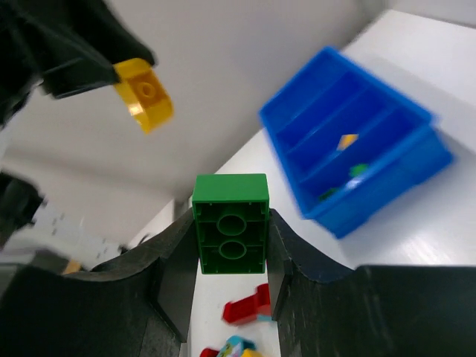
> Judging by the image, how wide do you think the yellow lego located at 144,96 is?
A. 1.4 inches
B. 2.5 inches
A
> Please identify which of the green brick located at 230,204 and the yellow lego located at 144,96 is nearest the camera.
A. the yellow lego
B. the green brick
B
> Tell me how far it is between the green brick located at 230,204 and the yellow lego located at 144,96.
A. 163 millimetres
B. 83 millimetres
A
